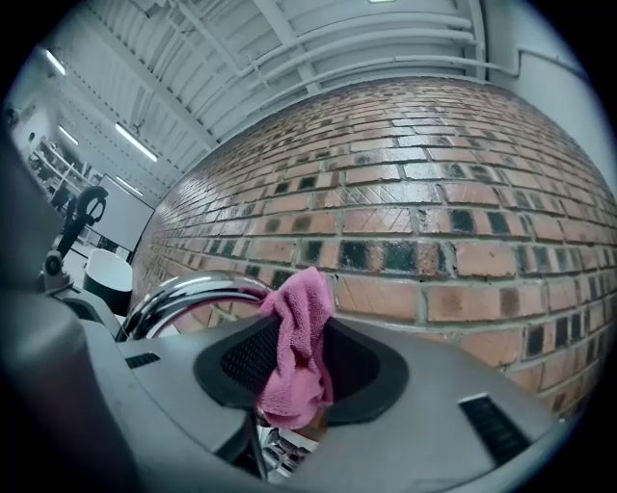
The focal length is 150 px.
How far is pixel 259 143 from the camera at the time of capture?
0.680m

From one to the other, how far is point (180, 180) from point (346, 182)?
2.891 m

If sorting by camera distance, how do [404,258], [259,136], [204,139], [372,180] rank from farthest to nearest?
[204,139] > [259,136] > [372,180] > [404,258]

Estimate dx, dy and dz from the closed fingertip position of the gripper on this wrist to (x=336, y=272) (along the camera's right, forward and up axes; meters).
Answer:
(0.056, 0.112, 0.010)

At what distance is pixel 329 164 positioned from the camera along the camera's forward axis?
34.4 centimetres

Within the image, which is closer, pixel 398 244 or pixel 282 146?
pixel 398 244

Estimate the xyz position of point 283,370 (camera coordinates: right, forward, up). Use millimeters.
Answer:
(-17, 92, -99)

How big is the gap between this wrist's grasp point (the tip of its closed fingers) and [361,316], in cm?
11.7

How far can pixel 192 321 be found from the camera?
1.016 feet

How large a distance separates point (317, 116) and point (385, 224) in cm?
68.2

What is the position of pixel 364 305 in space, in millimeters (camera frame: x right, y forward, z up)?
(82, 181, -84)

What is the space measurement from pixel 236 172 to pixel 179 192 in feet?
4.405

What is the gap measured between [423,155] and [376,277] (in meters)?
0.295

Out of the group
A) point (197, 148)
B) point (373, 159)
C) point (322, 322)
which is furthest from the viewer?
point (197, 148)

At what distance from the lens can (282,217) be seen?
1.064ft

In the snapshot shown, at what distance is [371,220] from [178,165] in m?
3.795

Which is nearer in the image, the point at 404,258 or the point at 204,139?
the point at 404,258

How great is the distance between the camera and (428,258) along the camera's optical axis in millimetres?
167

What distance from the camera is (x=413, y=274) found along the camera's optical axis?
169 mm

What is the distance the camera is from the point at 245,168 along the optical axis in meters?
0.585

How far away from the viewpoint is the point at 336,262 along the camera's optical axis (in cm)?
22.5

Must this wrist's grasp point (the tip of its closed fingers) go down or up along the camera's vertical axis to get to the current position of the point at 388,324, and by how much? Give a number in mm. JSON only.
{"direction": "down", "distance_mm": 50}

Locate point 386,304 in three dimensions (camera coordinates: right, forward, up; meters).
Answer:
(0.107, 0.170, -0.081)

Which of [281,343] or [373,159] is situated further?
[373,159]

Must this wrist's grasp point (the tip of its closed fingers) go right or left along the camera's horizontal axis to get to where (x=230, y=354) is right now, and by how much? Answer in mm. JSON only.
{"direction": "left", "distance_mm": 28}

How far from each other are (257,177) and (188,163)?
10.202 feet

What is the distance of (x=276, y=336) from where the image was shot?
0.095 meters
